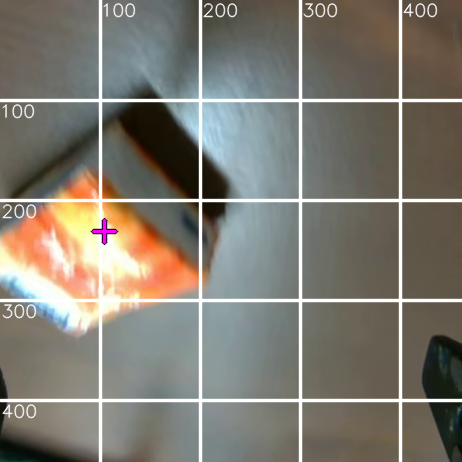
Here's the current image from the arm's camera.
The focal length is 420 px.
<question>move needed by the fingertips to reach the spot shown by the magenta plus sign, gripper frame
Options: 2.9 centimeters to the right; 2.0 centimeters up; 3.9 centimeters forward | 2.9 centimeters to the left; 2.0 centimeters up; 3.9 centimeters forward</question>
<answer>2.9 centimeters to the left; 2.0 centimeters up; 3.9 centimeters forward</answer>
